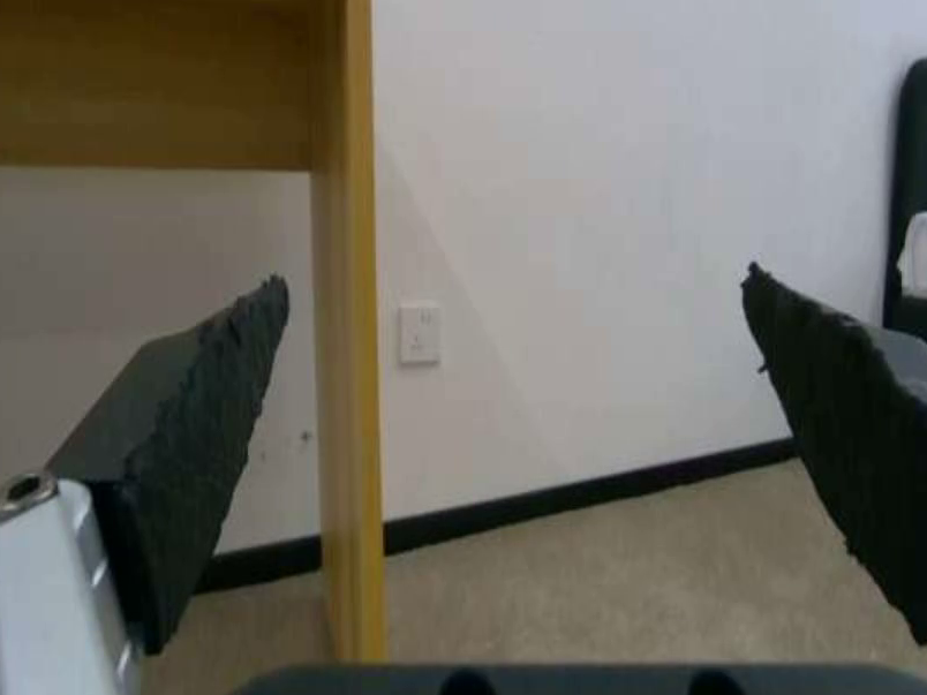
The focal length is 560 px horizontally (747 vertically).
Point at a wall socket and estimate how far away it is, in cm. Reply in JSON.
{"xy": [419, 333], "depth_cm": 112.5}
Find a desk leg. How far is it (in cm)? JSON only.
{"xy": [353, 347], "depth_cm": 61.4}
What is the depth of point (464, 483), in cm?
118.1
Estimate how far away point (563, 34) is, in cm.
117.4
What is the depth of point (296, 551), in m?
1.053
